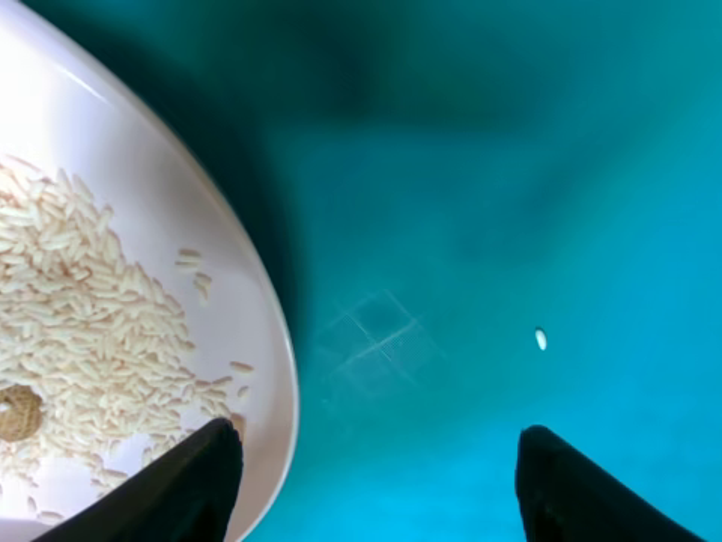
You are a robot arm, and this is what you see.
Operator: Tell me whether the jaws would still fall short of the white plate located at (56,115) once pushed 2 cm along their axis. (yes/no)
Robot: Yes.
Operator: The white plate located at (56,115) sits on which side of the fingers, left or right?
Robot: Left.
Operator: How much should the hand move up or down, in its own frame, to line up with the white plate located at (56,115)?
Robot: 5.7 cm up.
